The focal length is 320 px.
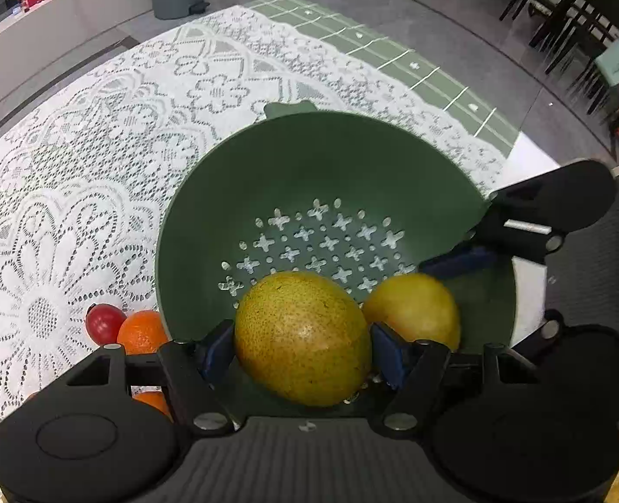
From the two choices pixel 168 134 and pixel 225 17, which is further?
pixel 225 17

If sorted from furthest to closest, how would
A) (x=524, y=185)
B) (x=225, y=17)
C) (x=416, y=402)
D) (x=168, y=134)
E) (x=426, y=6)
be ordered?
(x=426, y=6) > (x=225, y=17) > (x=168, y=134) > (x=524, y=185) > (x=416, y=402)

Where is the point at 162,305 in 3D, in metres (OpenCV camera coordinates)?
(-0.065, 0.024, 0.133)

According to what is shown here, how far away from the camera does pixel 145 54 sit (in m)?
0.333

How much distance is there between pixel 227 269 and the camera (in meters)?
0.207

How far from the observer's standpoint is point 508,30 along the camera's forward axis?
172.4 cm

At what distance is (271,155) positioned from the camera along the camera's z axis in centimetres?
20.1

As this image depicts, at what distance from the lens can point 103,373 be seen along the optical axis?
7.6cm

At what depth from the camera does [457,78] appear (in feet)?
3.779

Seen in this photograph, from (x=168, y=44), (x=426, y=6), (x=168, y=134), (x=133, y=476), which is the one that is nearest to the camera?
(x=133, y=476)

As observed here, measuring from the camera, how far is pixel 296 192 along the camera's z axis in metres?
0.231

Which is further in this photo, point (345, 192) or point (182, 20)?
point (182, 20)

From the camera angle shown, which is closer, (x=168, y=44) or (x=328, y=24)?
(x=168, y=44)

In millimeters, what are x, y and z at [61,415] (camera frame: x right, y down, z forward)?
(-54, 36, 48)

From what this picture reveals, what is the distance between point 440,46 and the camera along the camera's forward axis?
1267 millimetres

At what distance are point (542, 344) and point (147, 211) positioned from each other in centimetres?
27.2

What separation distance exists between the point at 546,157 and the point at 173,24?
1487mm

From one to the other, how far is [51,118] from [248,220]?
1.013ft

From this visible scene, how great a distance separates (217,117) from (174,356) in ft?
0.874

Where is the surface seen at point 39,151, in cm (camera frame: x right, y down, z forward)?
(-29.8, -11.0, 25.2)

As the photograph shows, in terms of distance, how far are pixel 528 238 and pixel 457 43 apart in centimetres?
178.2

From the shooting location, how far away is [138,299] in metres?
0.211

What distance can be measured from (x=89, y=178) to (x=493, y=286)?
0.337 meters
